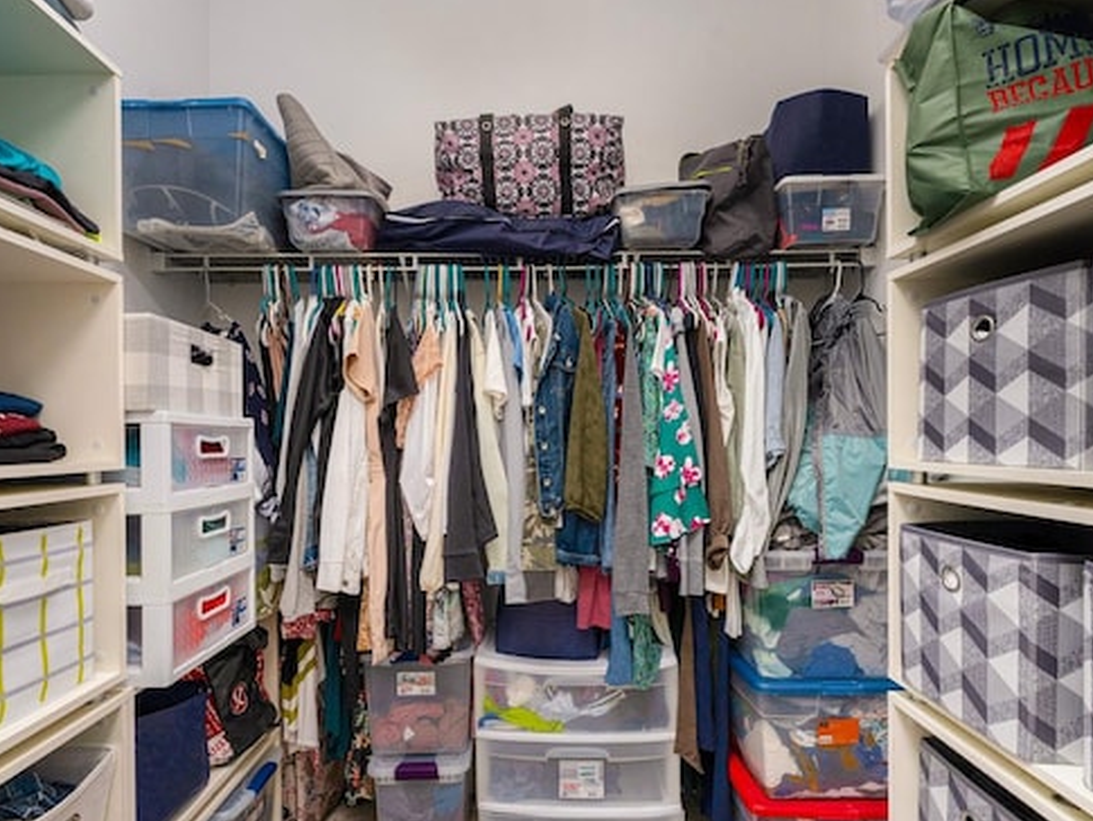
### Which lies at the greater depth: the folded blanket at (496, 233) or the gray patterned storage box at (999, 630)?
The folded blanket is farther.

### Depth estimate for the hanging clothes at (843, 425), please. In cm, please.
183.4 centimeters.

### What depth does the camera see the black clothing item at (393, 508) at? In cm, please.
The camera is 186.9 centimeters from the black clothing item at (393, 508).

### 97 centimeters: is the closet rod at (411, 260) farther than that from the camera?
Yes

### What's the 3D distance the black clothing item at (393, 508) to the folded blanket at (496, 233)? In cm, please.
Looks like 80.9 centimeters.

